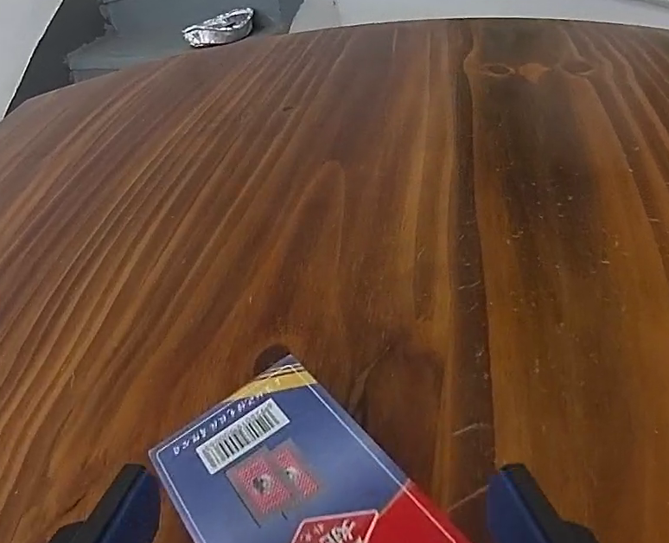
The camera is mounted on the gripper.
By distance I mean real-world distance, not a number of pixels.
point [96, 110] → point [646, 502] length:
21 in
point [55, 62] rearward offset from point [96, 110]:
44 in
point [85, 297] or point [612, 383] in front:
Point [612, 383]
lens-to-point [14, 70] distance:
58 in
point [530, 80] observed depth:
13 in
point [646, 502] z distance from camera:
5 in
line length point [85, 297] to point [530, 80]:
12 in
